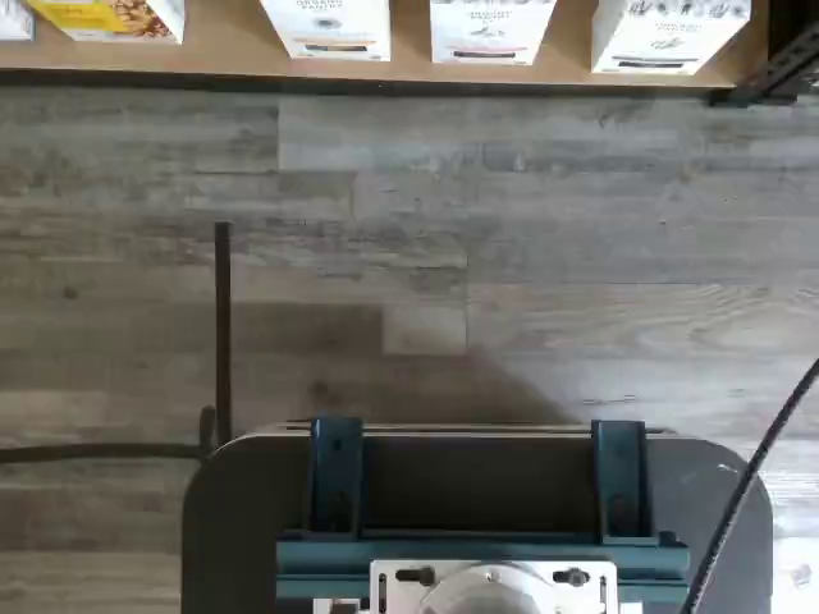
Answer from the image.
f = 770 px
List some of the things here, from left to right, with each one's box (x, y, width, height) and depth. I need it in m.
white tea box: [430, 0, 127, 65], 0.816 m
white tea box: [592, 0, 159, 75], 0.794 m

